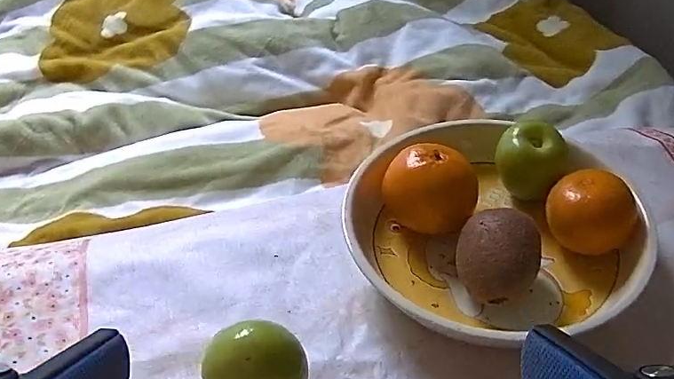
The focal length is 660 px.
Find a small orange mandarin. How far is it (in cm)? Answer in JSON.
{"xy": [431, 184], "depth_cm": 40.2}
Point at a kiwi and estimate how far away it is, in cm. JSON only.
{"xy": [500, 244], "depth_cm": 36.3}
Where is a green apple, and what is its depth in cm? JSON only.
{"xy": [253, 365], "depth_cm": 31.1}
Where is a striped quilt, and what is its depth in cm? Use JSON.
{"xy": [149, 92], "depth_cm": 90.3}
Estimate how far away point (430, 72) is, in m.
0.891
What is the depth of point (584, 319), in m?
0.334
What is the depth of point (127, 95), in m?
0.894
